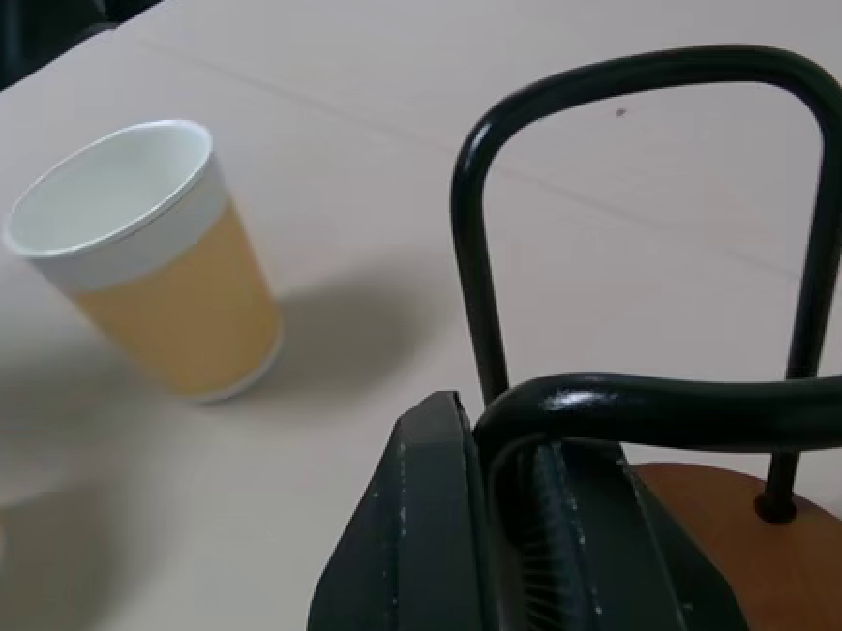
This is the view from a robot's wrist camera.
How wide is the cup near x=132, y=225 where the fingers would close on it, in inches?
2.6 in

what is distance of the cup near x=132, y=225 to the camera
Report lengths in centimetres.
24.0 cm

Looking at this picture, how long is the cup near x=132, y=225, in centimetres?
10.3 cm

